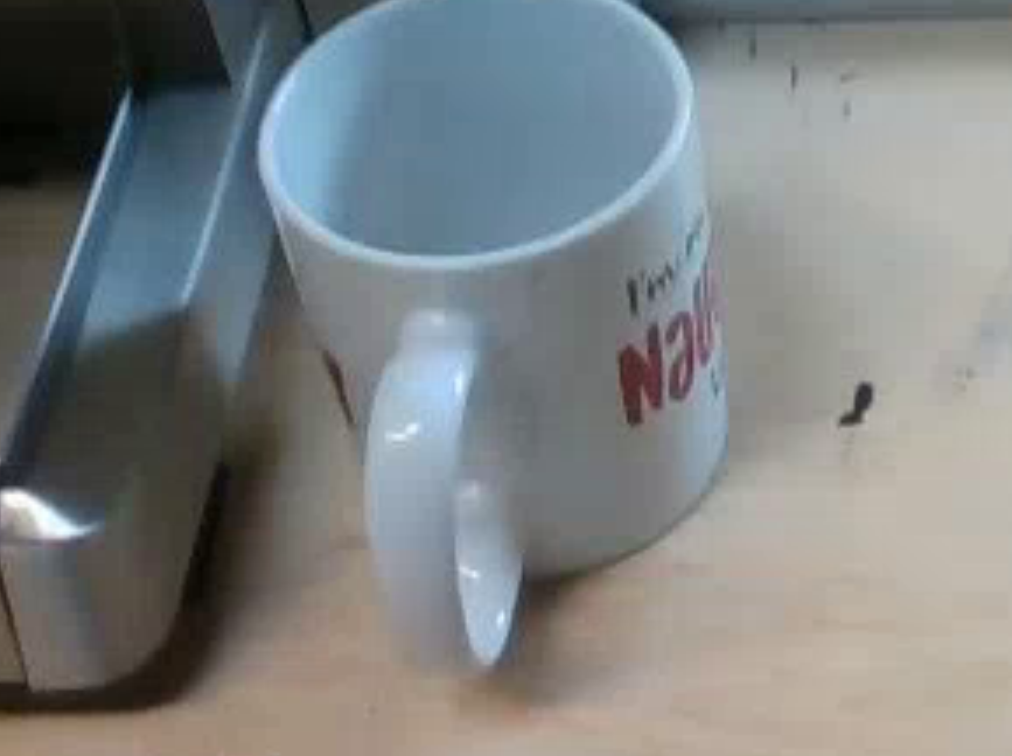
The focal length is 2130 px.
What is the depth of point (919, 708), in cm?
41.4
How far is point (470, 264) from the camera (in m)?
0.372
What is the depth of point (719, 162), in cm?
52.0
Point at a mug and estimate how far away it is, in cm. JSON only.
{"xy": [481, 155], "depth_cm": 44.7}
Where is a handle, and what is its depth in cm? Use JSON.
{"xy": [435, 488], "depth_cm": 36.3}
